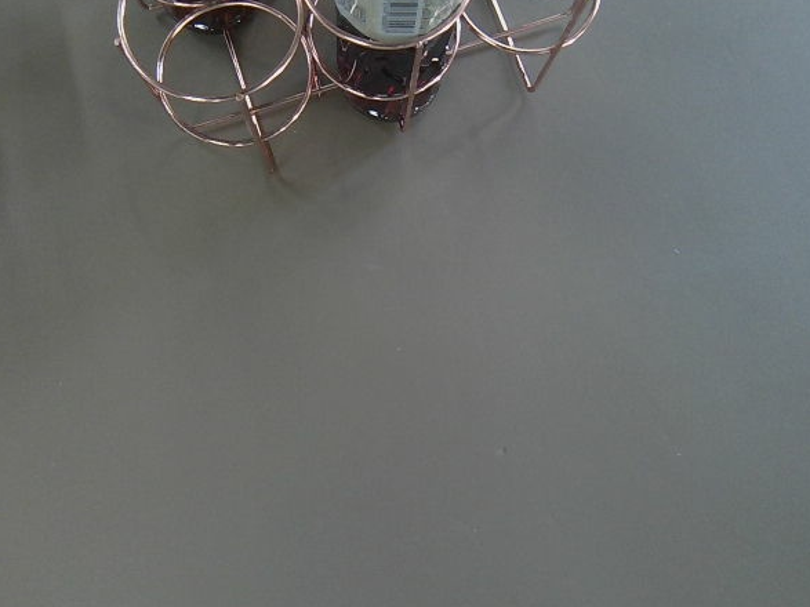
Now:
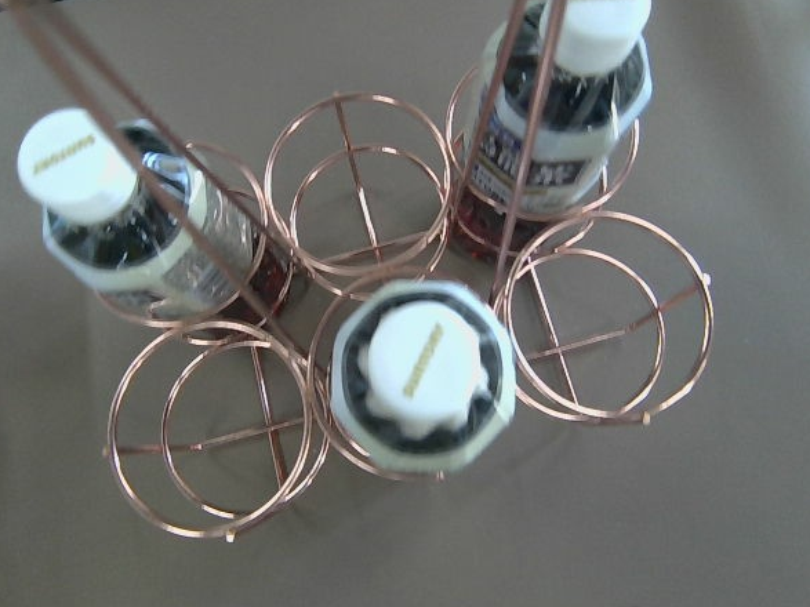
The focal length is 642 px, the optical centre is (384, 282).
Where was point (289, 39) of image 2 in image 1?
out of view
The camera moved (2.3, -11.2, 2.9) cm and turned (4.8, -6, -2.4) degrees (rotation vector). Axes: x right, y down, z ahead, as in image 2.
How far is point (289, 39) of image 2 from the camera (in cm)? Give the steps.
Same point in image 1: out of view, so can't triangulate
Depth by eye: about 46.6 cm
